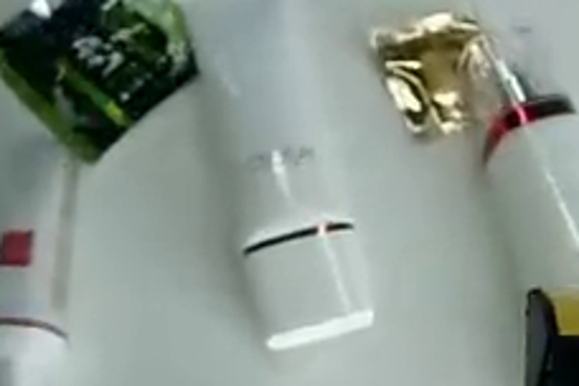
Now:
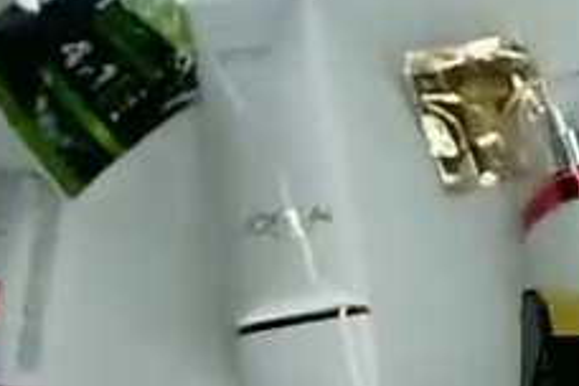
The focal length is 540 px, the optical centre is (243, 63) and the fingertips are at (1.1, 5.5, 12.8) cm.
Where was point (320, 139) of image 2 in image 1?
[302, 97]
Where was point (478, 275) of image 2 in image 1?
[447, 207]
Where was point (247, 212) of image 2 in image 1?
[244, 155]
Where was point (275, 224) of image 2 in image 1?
[269, 161]
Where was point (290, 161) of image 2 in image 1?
[278, 115]
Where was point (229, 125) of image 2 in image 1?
[224, 94]
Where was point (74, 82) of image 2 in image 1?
[86, 71]
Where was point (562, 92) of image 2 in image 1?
[503, 45]
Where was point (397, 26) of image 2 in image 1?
[365, 10]
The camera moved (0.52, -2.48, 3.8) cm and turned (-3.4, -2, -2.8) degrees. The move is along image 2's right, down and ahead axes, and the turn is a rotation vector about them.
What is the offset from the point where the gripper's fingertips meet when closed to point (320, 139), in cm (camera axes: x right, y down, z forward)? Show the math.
In image 1: (302, 97)
Lens distortion: small
Without the rotation = (302, 97) rotated by (3.4, 2, 2.8) degrees = (320, 68)
Parallax in y = 68 - 139 = -71 px
Pixels from centre = 68 - 63 = 5 px
Depth = (focal length * move down - pixels from centre * move ahead) / parallax = (540 * (-2.48) - 5 * 3.8) / (-71) = (-1339.2 - 19) / (-71) = -1358.2 / (-71) = 19.1 cm
Right of the camera = (x - centre x) * depth / focal length = (320 - 243) * 19.1 / 540 = 2.7 cm
Down from the camera = (y - centre y) * depth / focal length = (139 - 63) * 19.1 / 540 = 2.7 cm
Offset = (right, down, depth) - fingertips = (2.7, 2.7, 19.1) - (1.1, 5.5, 12.8) = (1.6, -2.8, 6.3) cm
Between the fingers? no
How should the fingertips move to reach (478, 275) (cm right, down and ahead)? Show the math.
In image 1: (447, 207)
Lens distortion: too large to triangulate
Depth by eye ≈ 17.0 cm
Right of the camera ≈ 8.5 cm
Down from the camera ≈ 7.6 cm
Offset = (right, down, depth) - fingertips = (8.5, 7.6, 17.0) - (1.1, 5.5, 12.8) = (7.4, 2.1, 4.2) cm
Between the fingers? no
